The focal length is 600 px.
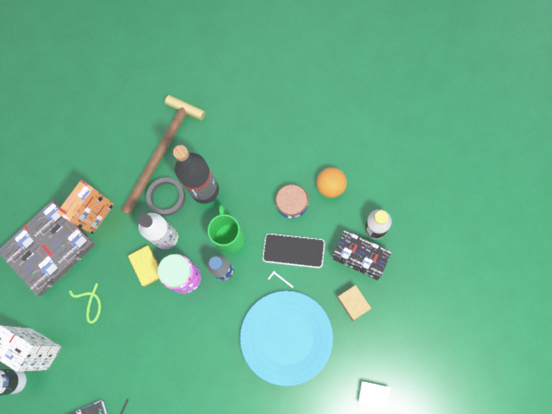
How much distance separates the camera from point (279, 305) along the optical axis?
1.48 m

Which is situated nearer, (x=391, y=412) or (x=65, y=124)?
(x=391, y=412)

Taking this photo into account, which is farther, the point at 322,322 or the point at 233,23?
the point at 233,23

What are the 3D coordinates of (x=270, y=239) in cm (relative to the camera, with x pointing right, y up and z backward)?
(-1.4, -8.2, -152.0)

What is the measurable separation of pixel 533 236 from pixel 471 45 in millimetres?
543

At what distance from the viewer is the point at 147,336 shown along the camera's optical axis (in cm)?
148.8

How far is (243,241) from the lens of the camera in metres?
1.52

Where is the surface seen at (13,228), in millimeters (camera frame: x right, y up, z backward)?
(-692, -58, -1576)

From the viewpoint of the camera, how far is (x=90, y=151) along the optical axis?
161.7 cm

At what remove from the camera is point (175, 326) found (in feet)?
4.89

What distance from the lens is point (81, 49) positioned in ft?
5.56

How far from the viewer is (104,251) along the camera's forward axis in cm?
154.7

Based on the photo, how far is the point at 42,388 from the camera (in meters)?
1.47

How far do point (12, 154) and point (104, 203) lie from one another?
1.076ft

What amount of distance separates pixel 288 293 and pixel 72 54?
0.91 m

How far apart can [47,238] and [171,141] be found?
1.321 feet

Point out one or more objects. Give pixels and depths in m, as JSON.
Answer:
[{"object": "sponge", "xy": [145, 266], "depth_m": 1.503}, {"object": "hammer", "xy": [162, 147], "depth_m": 1.581}, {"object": "bottle", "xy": [378, 224], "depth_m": 1.410}]

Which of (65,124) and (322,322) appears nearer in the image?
(322,322)
